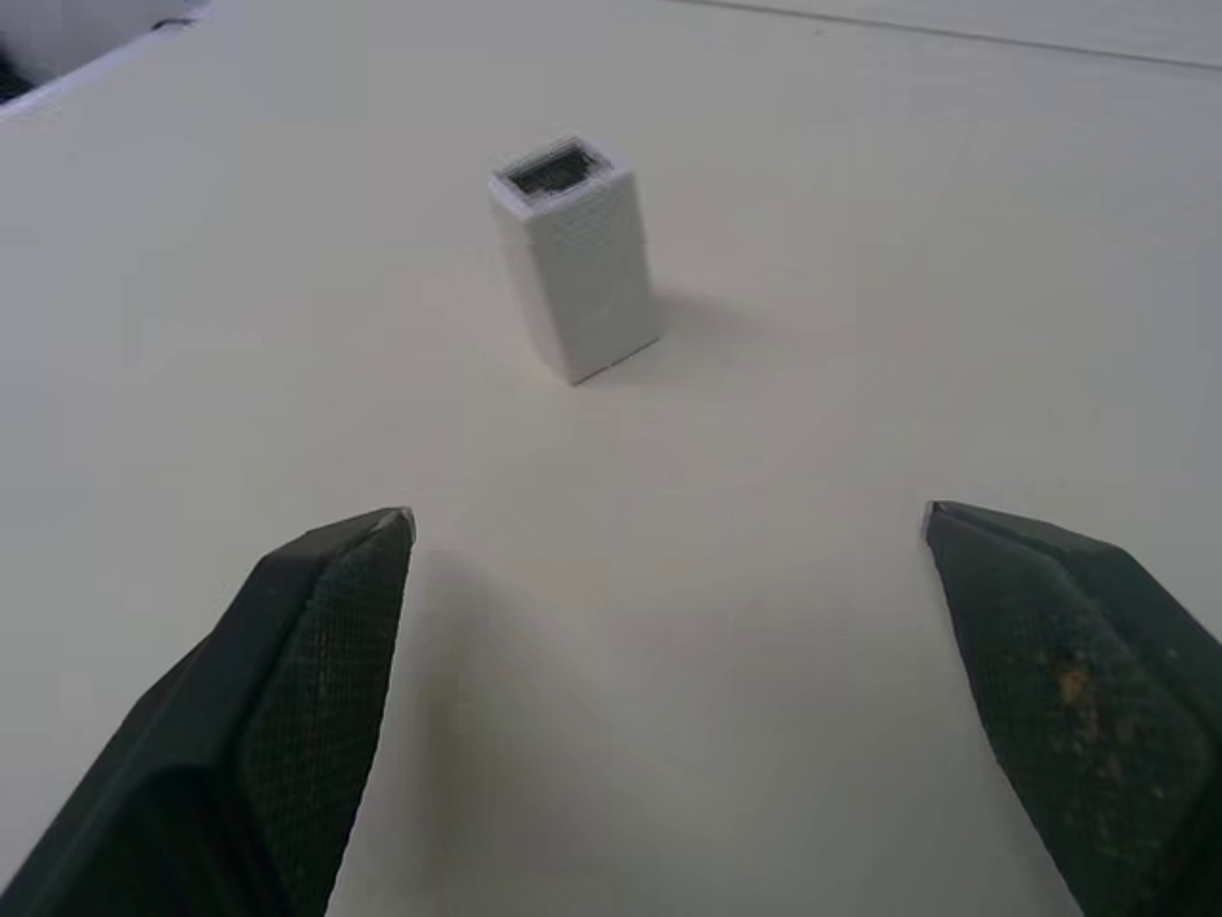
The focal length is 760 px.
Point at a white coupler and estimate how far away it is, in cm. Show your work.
Location: (575, 258)
Edges: (552, 148), (606, 366)
Apparent size = sqrt((606 - 552)**2 + (366 - 148)**2) = 225 px
True size ~ 3.7 cm
Distance from the camera = focal length * true size / apparent size = 760 * 3.7 / 225 = 12.5 cm
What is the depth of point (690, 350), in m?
0.136
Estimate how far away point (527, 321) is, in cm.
13.1
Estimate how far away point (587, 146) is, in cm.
11.6
